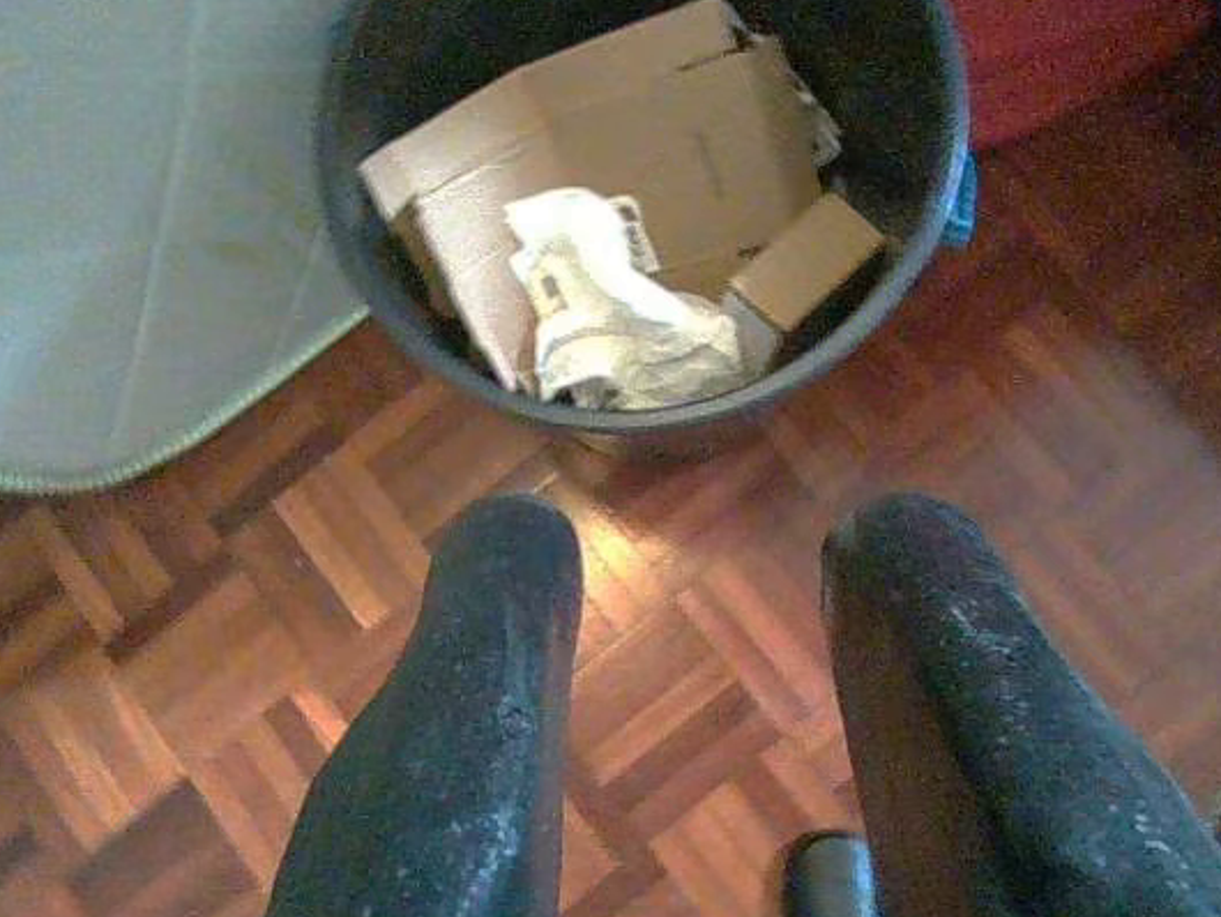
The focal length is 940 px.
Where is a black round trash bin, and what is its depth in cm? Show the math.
Pixel: (445, 17)
Endpoints: (325, 199), (952, 199)
Span in pixels = 952 - 325 = 627 px
Real span: about 29.4 cm
Depth = focal length * real span / span in pixels = 940 * 29.4 / 627 = 44.1 cm
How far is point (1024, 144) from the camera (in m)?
0.687
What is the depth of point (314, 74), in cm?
49.0
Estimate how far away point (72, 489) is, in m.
0.668
